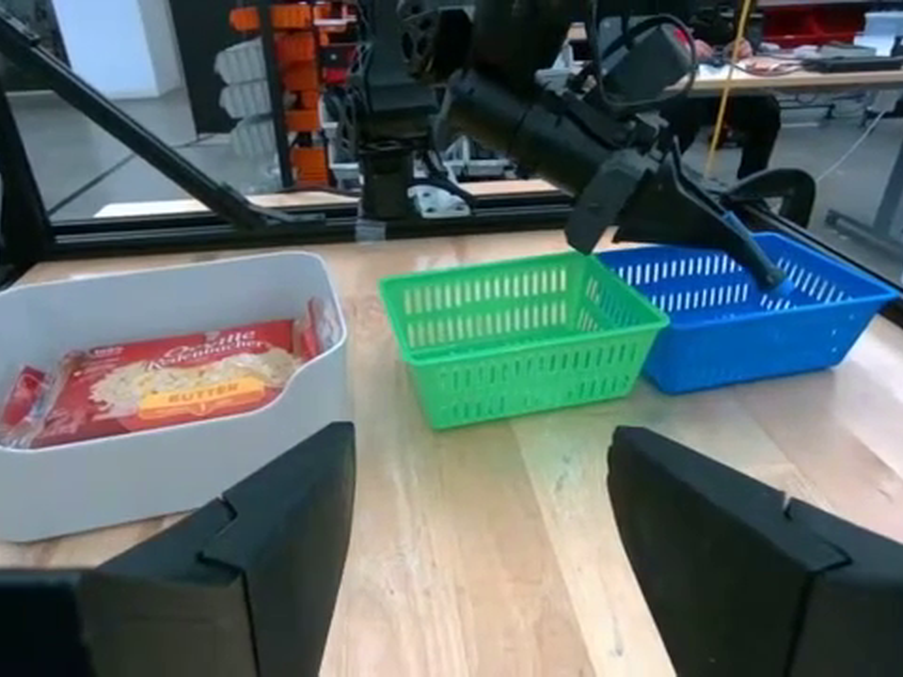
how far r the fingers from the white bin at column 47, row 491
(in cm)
24.9

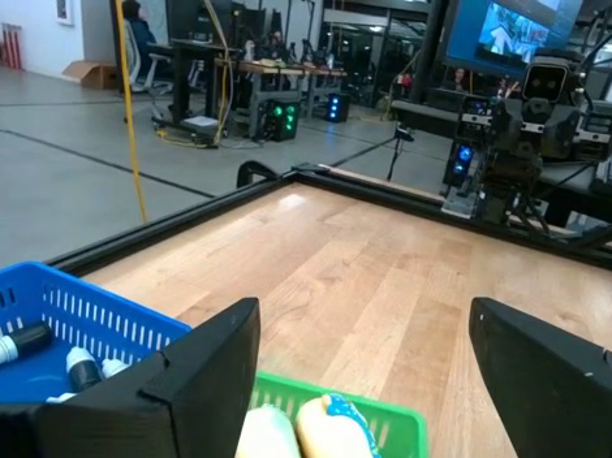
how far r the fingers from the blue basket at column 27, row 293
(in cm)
30.4

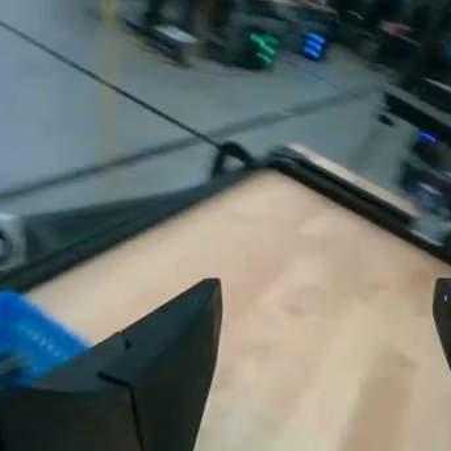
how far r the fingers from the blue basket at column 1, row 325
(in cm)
29.5

